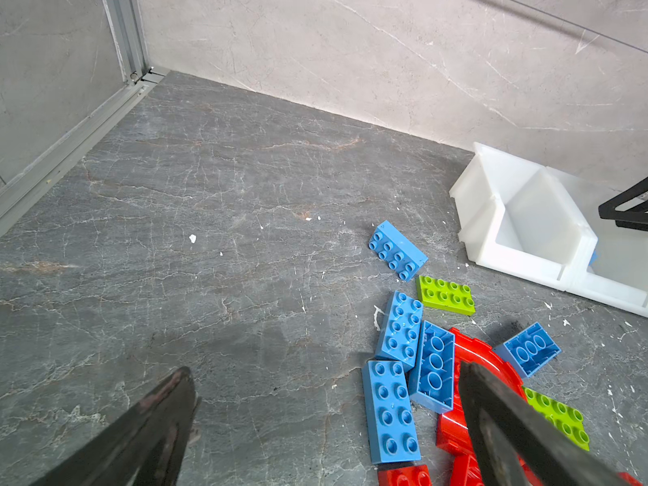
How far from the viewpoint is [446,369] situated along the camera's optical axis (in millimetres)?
247

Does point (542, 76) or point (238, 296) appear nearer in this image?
point (238, 296)

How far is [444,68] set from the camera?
0.48m

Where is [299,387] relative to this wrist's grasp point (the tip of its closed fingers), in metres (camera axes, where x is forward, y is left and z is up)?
(0.132, 0.022, -0.064)

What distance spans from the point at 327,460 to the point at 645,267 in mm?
458

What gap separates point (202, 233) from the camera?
29.2 cm

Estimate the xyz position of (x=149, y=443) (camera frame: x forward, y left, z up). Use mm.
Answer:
(76, 46, -50)

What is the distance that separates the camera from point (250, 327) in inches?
9.73

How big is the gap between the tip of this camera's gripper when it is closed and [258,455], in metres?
0.14

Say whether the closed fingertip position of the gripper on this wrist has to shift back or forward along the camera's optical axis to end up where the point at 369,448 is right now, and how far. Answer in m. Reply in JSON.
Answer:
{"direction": "forward", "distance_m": 0.119}

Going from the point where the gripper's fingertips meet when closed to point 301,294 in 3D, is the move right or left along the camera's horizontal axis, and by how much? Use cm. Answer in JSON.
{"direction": "left", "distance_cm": 2.4}

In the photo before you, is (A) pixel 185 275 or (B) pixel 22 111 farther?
(B) pixel 22 111

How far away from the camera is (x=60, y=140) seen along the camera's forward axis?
14.88 inches

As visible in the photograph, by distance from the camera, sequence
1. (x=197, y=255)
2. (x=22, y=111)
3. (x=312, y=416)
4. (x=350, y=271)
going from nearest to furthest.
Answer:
(x=312, y=416)
(x=197, y=255)
(x=350, y=271)
(x=22, y=111)

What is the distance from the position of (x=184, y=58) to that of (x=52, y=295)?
1.441 feet

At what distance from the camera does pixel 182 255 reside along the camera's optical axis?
0.891ft

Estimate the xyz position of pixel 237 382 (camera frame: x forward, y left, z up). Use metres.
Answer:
(0.220, 0.068, -0.102)

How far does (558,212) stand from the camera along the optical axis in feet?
1.16

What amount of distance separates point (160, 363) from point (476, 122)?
63.9 cm

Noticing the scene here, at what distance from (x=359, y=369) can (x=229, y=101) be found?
0.43 m

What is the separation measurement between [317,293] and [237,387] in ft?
0.34

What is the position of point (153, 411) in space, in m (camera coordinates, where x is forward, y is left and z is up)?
(0.076, 0.046, -0.042)

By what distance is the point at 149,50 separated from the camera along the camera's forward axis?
48.1 cm

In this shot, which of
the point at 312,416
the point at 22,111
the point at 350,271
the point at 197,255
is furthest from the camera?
the point at 22,111

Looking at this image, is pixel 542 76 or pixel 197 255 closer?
pixel 197 255

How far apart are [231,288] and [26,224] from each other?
0.630ft

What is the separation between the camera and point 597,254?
0.41 meters
